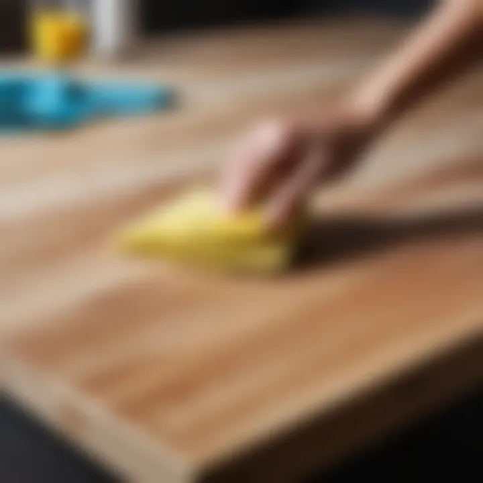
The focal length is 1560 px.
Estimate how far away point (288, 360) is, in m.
1.03
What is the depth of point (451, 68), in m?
1.30
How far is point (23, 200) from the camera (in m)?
1.29
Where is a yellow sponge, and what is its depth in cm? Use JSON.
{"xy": [210, 236], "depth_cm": 116.5}
